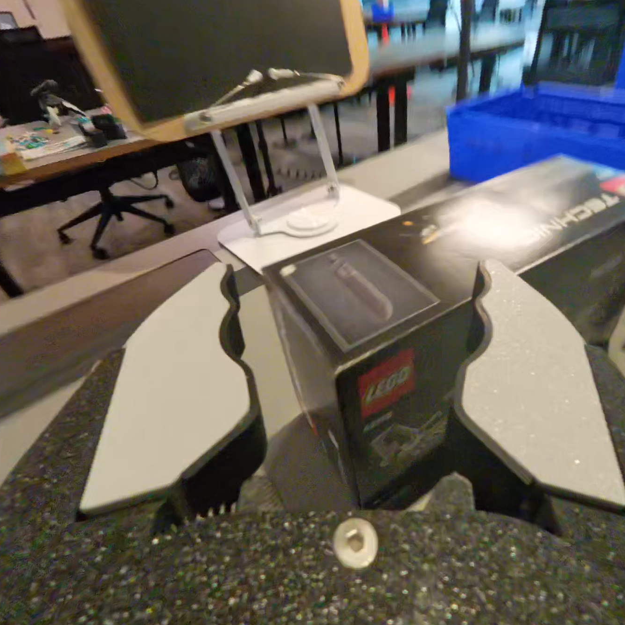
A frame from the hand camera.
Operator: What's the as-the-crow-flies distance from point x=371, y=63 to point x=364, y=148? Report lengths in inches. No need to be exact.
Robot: The distance is about 45 in.
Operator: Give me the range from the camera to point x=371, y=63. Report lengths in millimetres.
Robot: It's 1944 mm away.
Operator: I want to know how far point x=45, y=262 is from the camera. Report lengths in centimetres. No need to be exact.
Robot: Maybe 230 cm.
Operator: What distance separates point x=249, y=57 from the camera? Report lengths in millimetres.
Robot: Estimated at 425 mm.
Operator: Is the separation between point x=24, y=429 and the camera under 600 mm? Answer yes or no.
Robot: yes
